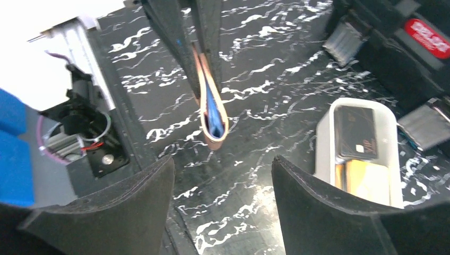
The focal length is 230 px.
Swiping the black VIP card at column 355, row 134 toward the gripper: left or right, from the camera's view? left
If this photo were rotated 180 degrees, would the black VIP card at column 355, row 134 end up right of centre? no
